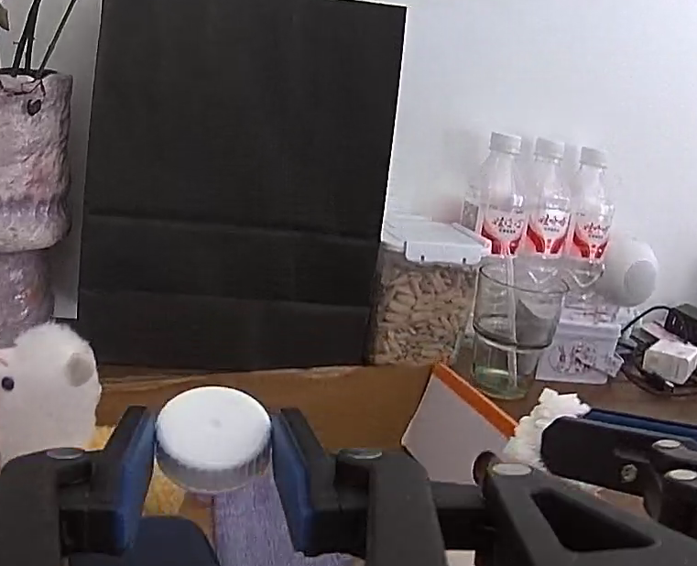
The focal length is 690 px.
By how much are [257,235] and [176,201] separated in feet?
0.24

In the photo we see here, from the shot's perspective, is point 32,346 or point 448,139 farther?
point 448,139

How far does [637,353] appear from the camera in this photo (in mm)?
748

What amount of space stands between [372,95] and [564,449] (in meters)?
0.40

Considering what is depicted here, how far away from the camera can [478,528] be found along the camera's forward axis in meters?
0.10

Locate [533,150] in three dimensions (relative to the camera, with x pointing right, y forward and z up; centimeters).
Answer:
(20.3, 71.3, 13.9)

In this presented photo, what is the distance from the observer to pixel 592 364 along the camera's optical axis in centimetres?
67.1

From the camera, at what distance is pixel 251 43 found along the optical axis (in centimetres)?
52.9

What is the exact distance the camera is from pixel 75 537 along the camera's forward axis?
0.09m

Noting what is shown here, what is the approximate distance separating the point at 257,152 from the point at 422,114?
0.709 feet

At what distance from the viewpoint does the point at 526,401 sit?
617 mm

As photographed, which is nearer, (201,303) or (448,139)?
(201,303)

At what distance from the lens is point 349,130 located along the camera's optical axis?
55.8 cm

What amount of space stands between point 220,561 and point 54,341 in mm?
148

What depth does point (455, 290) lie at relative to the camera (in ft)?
2.09

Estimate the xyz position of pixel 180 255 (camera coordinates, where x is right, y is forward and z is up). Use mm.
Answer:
(-138, 556, 22)

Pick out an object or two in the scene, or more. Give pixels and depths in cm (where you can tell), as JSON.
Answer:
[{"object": "lilac cloth", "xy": [254, 536], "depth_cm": 35.9}, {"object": "open cardboard box", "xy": [455, 403], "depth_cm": 45.9}, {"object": "white bottle cap", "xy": [212, 440]}, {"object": "tissue", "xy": [542, 421]}, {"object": "black paper bag", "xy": [240, 181], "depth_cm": 55.3}]
